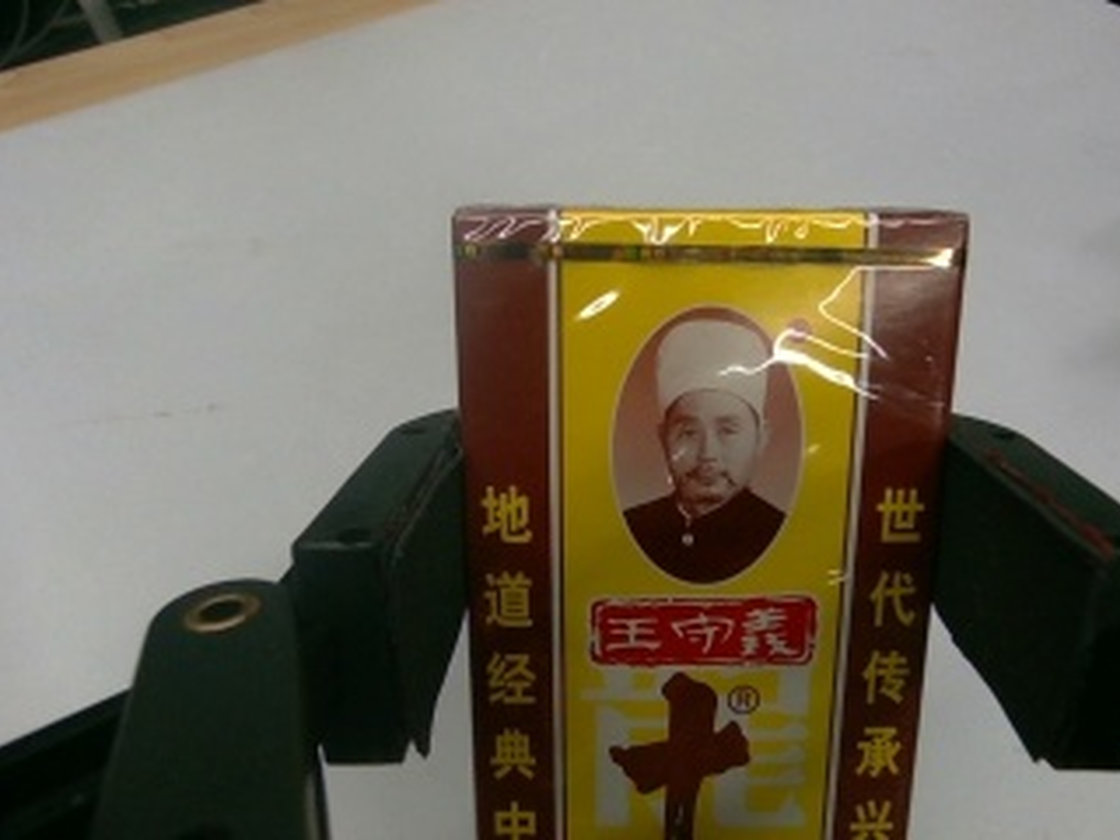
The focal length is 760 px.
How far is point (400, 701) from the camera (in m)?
0.07
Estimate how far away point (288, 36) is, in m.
0.36
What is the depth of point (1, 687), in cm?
17.2
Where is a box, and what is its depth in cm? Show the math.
Pixel: (705, 526)
Endpoints: (467, 523), (932, 523)
Size in pixels = 932 - 467 = 465 px
Actual size ~ 5.2 cm
Depth = focal length * actual size / size in pixels = 760 * 5.2 / 465 = 8.5 cm
